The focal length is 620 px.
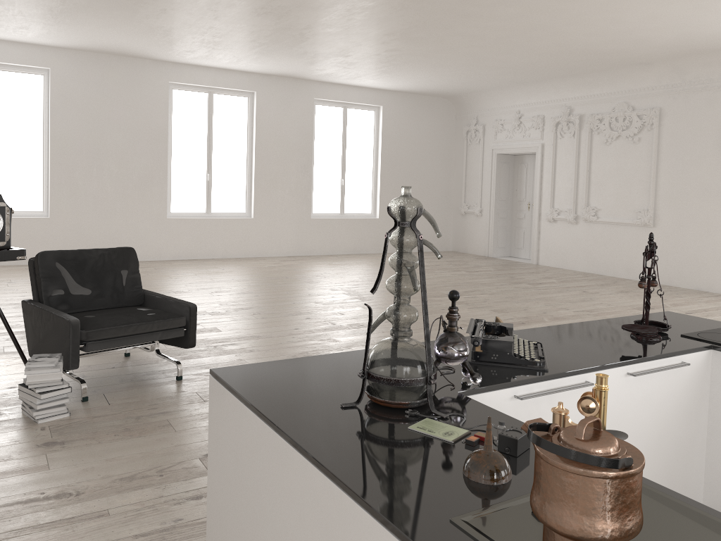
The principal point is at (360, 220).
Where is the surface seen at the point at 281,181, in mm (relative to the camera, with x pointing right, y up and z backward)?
(-1680, 841, -13321)

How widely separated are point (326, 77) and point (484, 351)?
11400 mm

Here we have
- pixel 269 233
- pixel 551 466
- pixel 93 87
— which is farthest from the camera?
pixel 269 233

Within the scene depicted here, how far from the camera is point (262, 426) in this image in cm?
175

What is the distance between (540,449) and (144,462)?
9.69 feet

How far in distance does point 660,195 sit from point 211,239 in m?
8.50

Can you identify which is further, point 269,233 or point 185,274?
point 269,233

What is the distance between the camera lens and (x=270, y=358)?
216 inches

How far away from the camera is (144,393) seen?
14.7 feet

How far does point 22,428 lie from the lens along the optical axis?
379 centimetres

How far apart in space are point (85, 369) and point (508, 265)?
9.69 m

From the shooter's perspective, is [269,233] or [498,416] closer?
[498,416]

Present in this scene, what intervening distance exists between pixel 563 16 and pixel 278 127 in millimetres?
6792

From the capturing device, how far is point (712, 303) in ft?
29.8

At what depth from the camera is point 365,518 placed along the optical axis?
1281mm

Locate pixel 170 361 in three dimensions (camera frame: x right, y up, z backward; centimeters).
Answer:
(-162, -120, -530)

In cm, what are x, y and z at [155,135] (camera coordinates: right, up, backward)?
(-391, 163, -1191)

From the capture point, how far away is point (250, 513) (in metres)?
1.83

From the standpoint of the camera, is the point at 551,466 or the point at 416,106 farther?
the point at 416,106

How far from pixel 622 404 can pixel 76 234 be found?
1080 cm

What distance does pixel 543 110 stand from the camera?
1326cm

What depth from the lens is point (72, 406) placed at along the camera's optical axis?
418 centimetres

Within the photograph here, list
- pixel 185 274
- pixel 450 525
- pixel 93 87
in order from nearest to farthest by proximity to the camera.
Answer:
pixel 450 525
pixel 185 274
pixel 93 87
